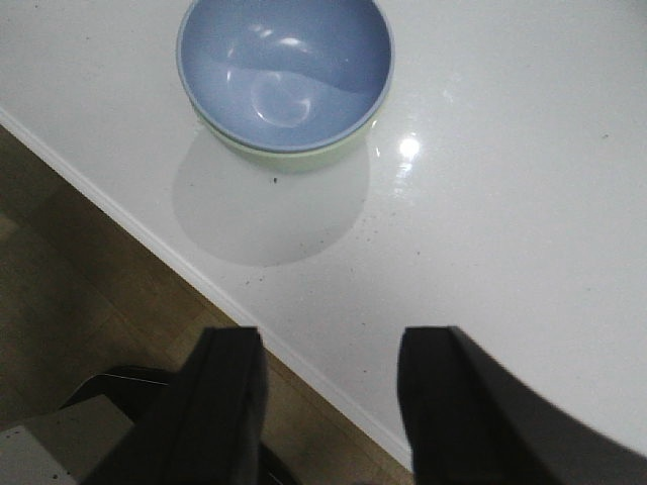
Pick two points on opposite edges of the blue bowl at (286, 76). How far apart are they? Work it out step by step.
Physical size ≈ 13.0 cm
Edge pixels: (181, 76), (389, 76)
Apparent size = 389 - 181 = 208 px
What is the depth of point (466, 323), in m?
0.317
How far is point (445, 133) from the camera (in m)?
0.373
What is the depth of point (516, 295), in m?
0.324
